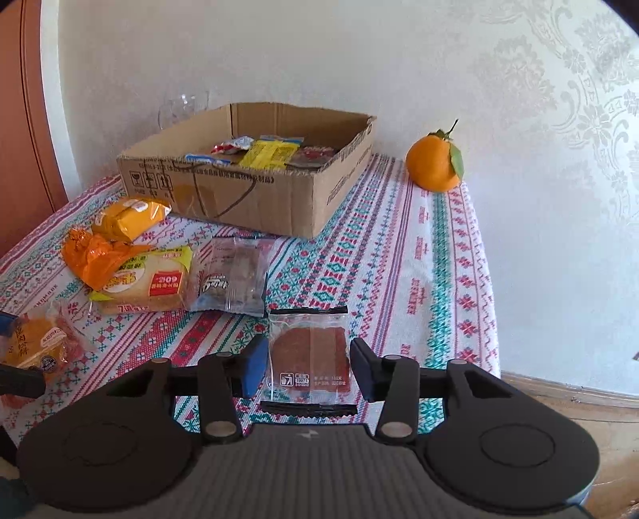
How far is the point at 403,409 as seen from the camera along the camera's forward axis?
0.210 feet

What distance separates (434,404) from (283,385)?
9.9 centimetres

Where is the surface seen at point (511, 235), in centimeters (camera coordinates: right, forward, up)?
(38.0, 46.1, 7.2)

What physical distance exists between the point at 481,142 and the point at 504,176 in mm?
73

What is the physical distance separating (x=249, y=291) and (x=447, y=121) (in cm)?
40.9

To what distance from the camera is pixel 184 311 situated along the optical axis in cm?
20.7

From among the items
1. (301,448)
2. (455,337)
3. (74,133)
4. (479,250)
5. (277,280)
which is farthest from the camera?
(74,133)

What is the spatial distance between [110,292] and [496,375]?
29.0 centimetres

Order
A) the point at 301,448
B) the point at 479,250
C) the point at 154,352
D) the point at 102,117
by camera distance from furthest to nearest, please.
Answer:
the point at 102,117
the point at 479,250
the point at 154,352
the point at 301,448

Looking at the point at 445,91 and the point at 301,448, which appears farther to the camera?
the point at 445,91

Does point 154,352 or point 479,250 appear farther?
point 479,250

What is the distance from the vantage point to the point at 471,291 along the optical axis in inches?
9.32

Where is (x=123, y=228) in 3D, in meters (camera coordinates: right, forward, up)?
(-0.180, 0.244, 0.044)

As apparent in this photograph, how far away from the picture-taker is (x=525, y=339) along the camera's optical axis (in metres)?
0.585

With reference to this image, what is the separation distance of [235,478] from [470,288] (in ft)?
0.836

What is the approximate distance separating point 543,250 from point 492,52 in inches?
14.85

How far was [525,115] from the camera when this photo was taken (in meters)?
0.328

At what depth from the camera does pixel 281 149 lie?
373 mm

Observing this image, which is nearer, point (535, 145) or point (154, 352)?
point (154, 352)

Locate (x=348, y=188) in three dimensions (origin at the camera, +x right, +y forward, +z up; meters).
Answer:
(0.045, 0.333, 0.099)

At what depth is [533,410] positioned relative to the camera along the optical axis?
0.052 meters

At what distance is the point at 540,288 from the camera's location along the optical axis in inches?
19.52

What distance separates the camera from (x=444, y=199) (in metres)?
0.368
